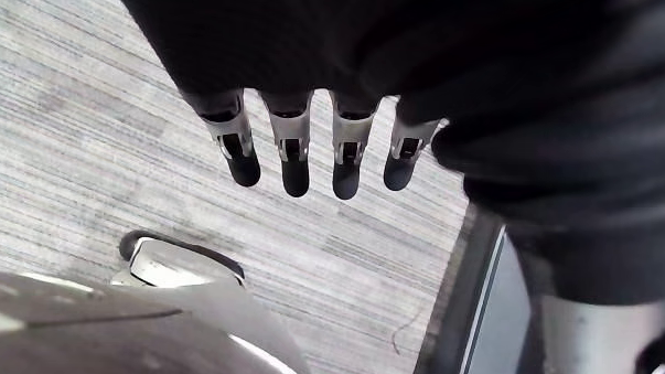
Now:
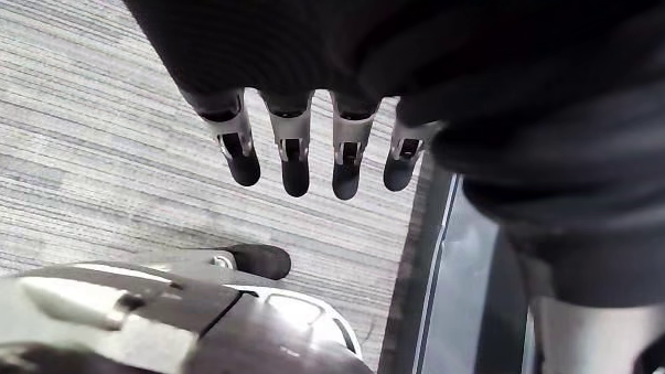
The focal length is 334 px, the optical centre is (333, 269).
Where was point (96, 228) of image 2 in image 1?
[187, 178]
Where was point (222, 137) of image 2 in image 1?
on the gripper
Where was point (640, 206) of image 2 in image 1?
on the gripper
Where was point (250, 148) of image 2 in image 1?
on the gripper
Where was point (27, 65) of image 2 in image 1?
hidden
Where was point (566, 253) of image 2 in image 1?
on the gripper
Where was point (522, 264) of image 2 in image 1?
on the gripper
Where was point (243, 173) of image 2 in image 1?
on the gripper
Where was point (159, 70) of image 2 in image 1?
hidden
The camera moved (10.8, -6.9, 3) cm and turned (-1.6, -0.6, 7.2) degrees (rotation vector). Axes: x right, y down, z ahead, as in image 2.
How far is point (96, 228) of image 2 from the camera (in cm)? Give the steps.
Match in image 1: (187, 178)
Lens distortion: small
With the camera's turn undone = (187, 178) rotated by (1.6, 0.6, -7.2) degrees = (179, 187)
Disparity in x = 179 - 96 = 83 px
Pixels from centre = 179 - 333 = -154 px
Depth = (focal length × move right - pixels from centre × move ahead) / disparity = (334 × 10.8 - (-154) × 3) / 83 = (3607.2 - (-462)) / 83 = 4069.2 / 83 = 49.0 cm
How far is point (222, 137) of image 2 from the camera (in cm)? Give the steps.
Match in image 1: it moves with the camera, so can't triangulate
Depth by eye ≈ 13.2 cm
